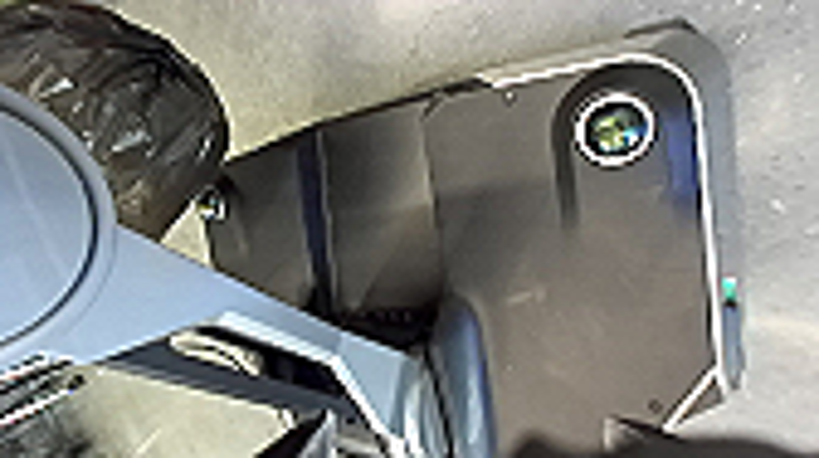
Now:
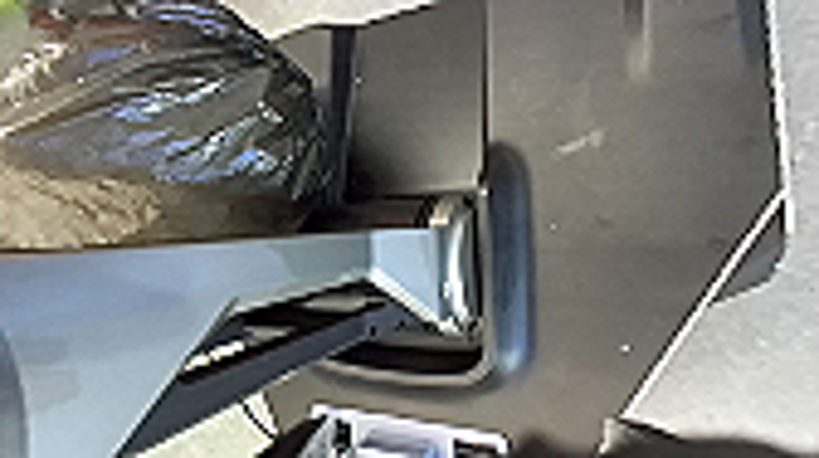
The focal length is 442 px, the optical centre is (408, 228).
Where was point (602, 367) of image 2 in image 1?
out of view
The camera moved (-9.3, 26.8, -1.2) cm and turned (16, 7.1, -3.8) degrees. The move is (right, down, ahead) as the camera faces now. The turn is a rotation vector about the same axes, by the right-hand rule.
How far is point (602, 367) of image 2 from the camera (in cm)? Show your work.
In image 1: out of view, so can't triangulate
Depth by eye ≈ 35.2 cm
